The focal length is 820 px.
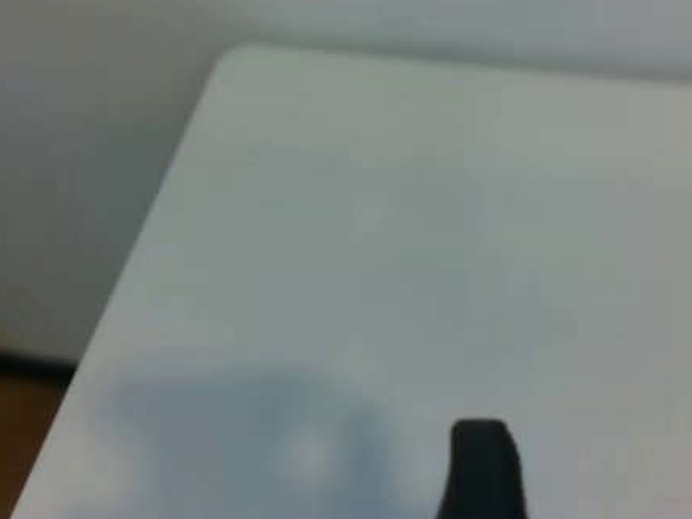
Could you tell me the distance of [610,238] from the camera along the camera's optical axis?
1.384 ft

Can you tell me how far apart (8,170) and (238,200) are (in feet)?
1.168

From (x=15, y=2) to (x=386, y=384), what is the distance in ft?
1.164

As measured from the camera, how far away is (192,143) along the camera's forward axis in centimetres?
48.4

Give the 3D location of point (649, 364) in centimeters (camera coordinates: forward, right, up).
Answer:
(38.6, 14.2, -4.9)

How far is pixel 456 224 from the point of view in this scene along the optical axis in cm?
43.5

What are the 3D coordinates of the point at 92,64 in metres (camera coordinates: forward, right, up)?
(0.573, -0.177, 0.137)

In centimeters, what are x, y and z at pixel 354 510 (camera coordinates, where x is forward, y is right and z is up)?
(36.6, 0.4, -10.8)

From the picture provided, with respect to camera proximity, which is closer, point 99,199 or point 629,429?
point 629,429

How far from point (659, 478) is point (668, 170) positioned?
0.168 m

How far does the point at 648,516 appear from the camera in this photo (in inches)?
13.86

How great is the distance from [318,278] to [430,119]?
120mm

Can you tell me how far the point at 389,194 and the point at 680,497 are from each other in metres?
0.204

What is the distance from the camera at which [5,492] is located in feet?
3.785

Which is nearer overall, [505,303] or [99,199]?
[505,303]

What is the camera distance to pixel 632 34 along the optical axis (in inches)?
17.78

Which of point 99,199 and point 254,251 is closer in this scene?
point 254,251

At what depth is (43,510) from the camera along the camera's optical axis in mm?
381

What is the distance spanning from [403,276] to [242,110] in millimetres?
152

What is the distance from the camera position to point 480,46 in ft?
1.589

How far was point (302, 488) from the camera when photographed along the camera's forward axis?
1.227 ft
